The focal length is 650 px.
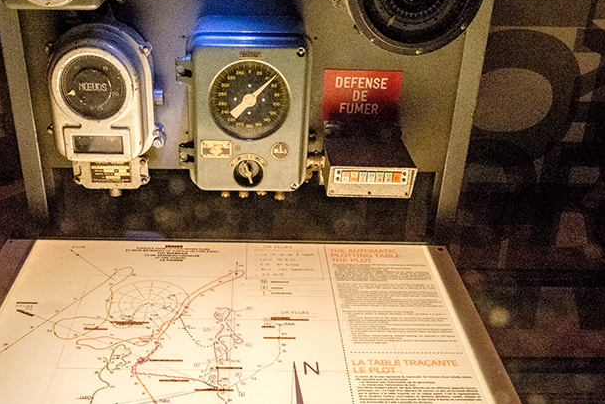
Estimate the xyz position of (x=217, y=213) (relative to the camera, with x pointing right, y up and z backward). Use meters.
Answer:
(-0.25, -0.03, -1.86)

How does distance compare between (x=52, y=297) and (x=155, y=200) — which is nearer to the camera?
(x=52, y=297)

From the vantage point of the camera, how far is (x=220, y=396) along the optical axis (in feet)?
4.12

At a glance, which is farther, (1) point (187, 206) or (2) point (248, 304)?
(1) point (187, 206)

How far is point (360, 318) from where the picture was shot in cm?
149

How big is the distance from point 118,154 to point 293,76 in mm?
458

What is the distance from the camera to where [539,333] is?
2.38m

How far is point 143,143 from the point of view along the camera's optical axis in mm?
1582

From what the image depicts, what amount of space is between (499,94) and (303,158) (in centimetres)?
97

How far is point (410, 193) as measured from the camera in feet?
5.35

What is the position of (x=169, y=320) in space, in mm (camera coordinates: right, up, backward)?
(-304, -270, -1447)

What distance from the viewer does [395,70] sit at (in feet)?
5.64

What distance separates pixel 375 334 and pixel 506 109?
119 cm

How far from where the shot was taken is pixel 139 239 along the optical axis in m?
1.75

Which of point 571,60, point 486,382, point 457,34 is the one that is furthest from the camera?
point 571,60

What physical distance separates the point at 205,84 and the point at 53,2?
0.38m

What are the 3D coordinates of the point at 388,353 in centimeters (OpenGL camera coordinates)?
(18, -33, -139)

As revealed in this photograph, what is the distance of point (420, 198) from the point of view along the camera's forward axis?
73.8 inches

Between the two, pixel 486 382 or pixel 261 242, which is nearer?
pixel 486 382

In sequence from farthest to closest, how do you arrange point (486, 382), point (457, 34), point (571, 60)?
1. point (571, 60)
2. point (457, 34)
3. point (486, 382)

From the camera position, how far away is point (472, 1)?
1551mm

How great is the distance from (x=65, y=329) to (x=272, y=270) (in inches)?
20.8

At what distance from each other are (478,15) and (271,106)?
564 mm
